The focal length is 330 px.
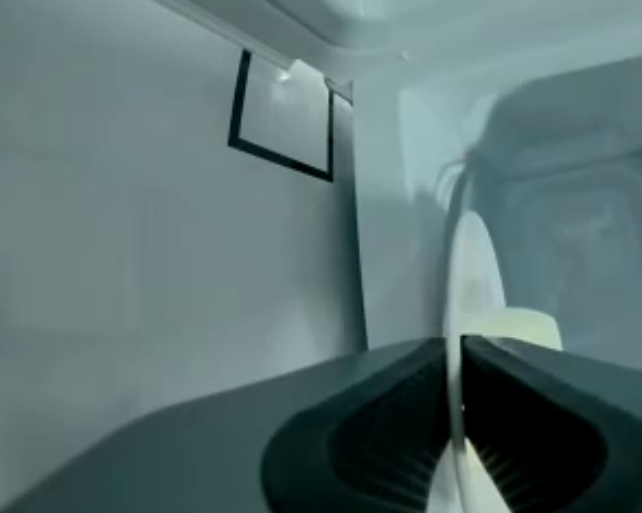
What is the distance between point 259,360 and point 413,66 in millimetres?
138

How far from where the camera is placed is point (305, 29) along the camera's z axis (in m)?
0.113

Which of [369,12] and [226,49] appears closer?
[369,12]

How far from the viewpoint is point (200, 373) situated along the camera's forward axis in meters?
0.120

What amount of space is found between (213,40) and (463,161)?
16.8cm

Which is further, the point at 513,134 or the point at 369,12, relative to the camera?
the point at 513,134

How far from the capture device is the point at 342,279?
0.598ft

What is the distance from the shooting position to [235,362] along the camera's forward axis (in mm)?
130

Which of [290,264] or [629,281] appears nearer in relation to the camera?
[290,264]

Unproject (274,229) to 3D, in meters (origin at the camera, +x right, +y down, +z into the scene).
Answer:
(-0.020, -0.012, 0.152)

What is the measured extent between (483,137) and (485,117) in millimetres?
24

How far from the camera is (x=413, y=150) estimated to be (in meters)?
0.147

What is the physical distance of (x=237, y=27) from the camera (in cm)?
11.4

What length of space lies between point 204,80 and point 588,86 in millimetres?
222

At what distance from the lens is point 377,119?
145mm

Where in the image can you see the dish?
[465,277]

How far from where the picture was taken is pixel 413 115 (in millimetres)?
145

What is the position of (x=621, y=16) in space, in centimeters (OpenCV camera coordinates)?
(11.1, -9.3, 7.0)
